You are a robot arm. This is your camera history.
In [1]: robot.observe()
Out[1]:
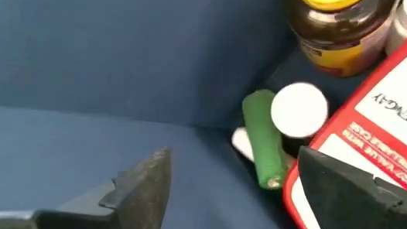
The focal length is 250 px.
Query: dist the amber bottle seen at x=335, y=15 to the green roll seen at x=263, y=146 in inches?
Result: Approx. 4.6 inches.
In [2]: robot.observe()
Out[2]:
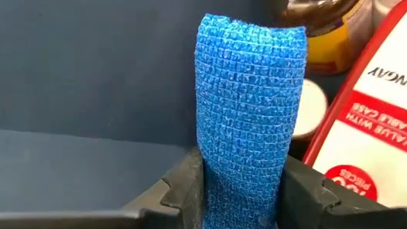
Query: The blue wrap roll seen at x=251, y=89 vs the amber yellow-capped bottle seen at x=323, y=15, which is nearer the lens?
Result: The blue wrap roll.
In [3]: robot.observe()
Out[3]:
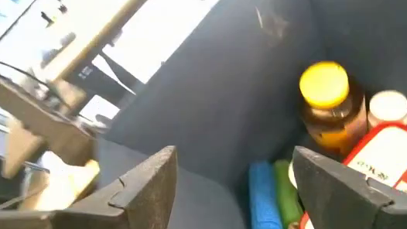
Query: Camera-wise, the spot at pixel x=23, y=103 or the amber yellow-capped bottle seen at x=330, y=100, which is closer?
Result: The amber yellow-capped bottle seen at x=330, y=100.
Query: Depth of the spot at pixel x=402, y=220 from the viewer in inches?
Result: Approx. 2.0 inches.
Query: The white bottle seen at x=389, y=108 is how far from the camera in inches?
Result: Approx. 10.4 inches.
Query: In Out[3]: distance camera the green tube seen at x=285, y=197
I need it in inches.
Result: Approx. 11.7 inches.
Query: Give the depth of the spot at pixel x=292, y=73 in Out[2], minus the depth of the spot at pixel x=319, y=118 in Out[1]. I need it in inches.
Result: -4.9 inches.
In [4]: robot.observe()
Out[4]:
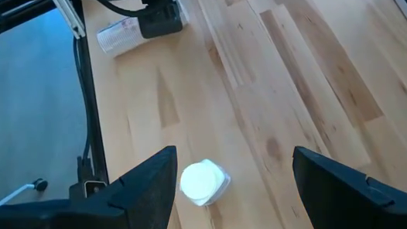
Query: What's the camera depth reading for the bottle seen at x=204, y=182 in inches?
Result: Approx. 10.9 inches.
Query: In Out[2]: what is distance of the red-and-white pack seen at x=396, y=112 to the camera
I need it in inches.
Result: Approx. 5.3 inches.
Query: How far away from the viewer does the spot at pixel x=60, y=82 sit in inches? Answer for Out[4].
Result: Approx. 64.2 inches.
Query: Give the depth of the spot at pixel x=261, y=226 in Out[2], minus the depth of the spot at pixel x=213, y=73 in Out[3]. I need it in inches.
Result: -6.6 inches.
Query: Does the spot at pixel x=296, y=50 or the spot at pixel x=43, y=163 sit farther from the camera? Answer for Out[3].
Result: The spot at pixel x=43, y=163.
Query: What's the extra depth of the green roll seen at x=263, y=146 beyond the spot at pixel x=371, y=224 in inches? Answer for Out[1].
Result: Approx. 6.2 inches.
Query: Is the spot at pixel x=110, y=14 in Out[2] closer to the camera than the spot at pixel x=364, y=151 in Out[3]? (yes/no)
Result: Yes.
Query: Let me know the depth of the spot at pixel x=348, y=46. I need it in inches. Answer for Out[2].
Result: Approx. 7.3 inches.
